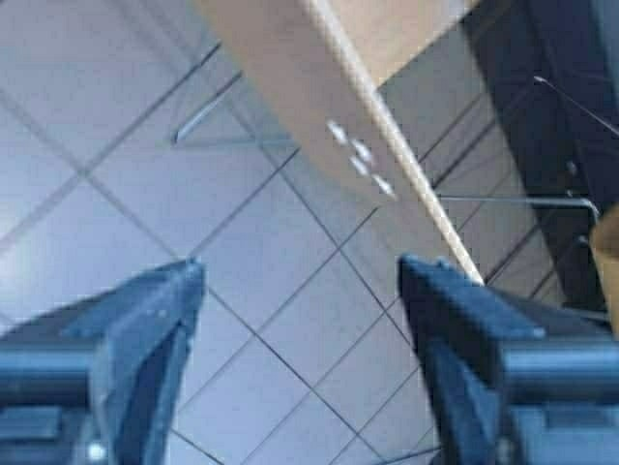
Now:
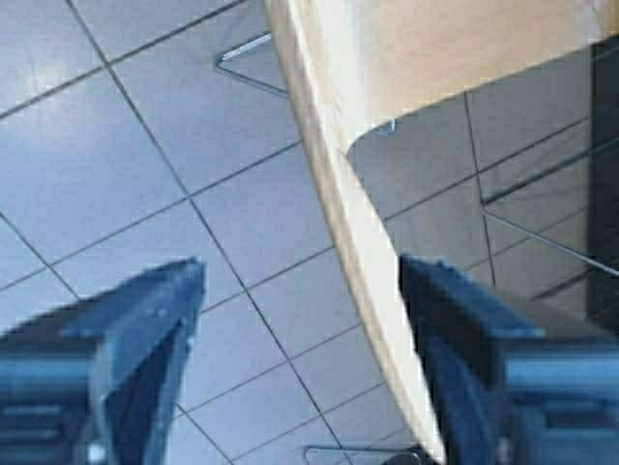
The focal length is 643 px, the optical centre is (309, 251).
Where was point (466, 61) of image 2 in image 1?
[377, 58]
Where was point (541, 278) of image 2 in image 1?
[500, 242]
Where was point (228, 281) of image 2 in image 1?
[237, 333]
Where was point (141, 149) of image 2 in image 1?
[131, 234]
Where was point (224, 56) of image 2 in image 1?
[178, 133]
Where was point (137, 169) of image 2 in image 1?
[132, 252]
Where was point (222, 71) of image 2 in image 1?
[180, 145]
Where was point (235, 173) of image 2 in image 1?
[215, 230]
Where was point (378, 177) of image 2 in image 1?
[335, 196]
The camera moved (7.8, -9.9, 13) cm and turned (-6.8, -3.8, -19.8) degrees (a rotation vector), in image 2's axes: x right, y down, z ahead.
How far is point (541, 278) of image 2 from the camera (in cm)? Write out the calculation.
In image 1: (500, 242)
Lens distortion: small
Corrected for the turn = (500, 242) rotated by (6.8, 3.8, 19.8) degrees = (552, 240)
Shift in y = 240 − 278 = -38 px
Pixels from centre = 240 − 251 = -11 px
Depth = (focal length × move down − pixels from centre × move ahead) ÷ shift = (643 × (-9.9) − (-11) × 13) ÷ (-38) = (-6365.7 − (-143)) ÷ (-38) = -6222.7 ÷ (-38) = 163.8 cm
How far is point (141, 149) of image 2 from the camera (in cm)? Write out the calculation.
In image 1: (131, 234)
Lens distortion: small
Corrected for the turn = (131, 234) rotated by (6.8, 3.8, 19.8) degrees = (202, 107)
Shift in x = 202 − 141 = 61 px
Pixels from centre = 202 − 309 = -107 px
Depth = (focal length × move right − pixels from centre × move ahead) ÷ shift = (643 × 7.8 − (-107) × 13) ÷ 61 = (5015.4 − (-1391)) ÷ 61 = 6406.4 ÷ 61 = 105.0 cm
